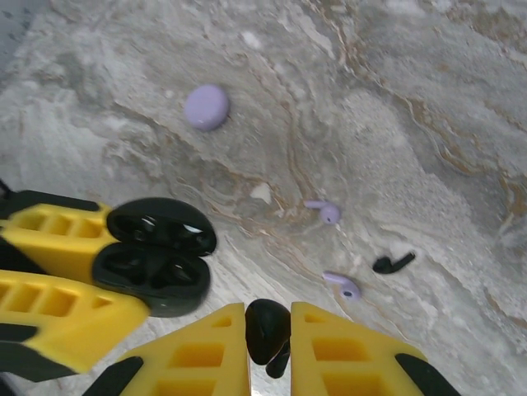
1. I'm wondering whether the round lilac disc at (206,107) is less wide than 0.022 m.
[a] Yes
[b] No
[b] No
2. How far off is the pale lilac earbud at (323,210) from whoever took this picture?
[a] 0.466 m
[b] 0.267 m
[b] 0.267 m
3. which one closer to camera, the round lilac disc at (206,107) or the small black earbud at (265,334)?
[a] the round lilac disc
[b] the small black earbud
[b] the small black earbud
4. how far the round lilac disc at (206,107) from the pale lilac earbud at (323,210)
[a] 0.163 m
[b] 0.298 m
[a] 0.163 m
